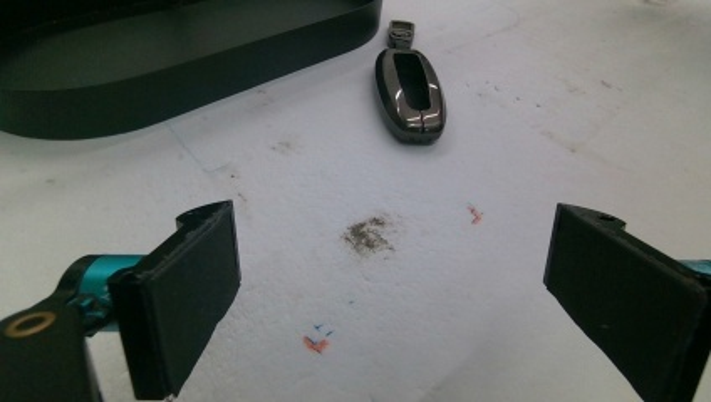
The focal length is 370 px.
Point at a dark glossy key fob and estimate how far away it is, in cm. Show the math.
Position in the image: (413, 109)
Edge pixels: (381, 101), (441, 90)
Apparent size = √((441 - 381)² + (101 - 90)²) = 61 px
Real size ≈ 3.8 cm
Depth = focal length × real size / apparent size = 370 × 3.8 / 61 = 23.0 cm
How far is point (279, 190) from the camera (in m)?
0.185
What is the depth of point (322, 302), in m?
0.149
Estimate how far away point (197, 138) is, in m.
0.205
